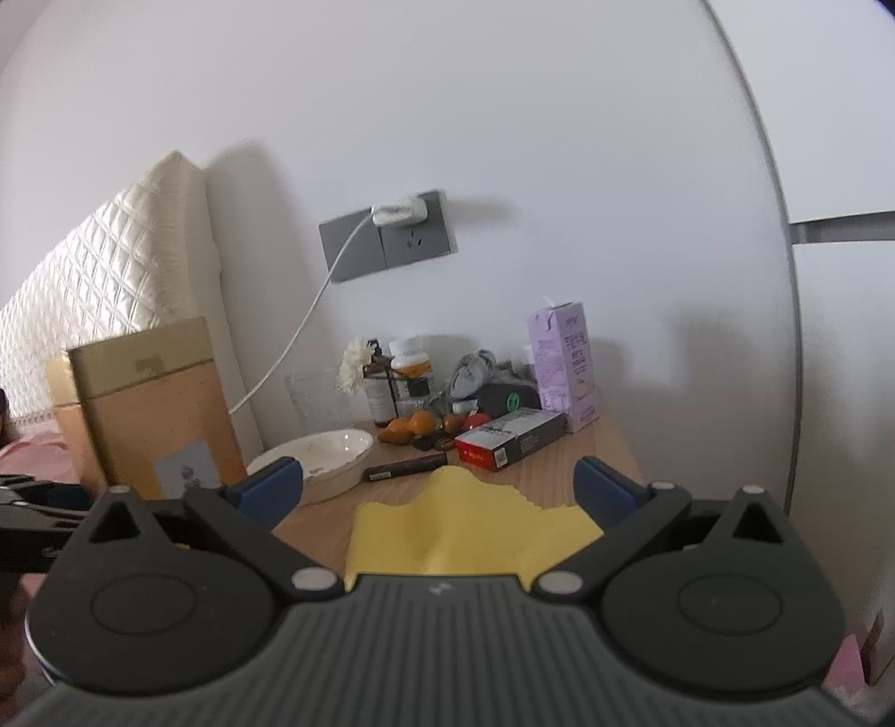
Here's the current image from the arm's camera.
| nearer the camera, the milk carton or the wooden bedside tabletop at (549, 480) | wooden bedside tabletop |
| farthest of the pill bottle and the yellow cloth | pill bottle |
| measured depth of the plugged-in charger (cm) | 45 |
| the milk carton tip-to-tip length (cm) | 12 |
